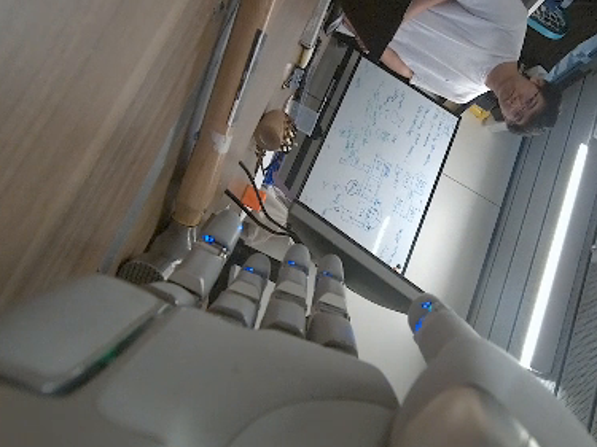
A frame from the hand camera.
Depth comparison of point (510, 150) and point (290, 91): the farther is point (510, 150).
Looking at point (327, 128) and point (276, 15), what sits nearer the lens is point (276, 15).
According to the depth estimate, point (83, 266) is 0.8 ft from the camera.
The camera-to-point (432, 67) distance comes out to 4.7 ft.
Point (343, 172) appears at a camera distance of 7.0 ft.
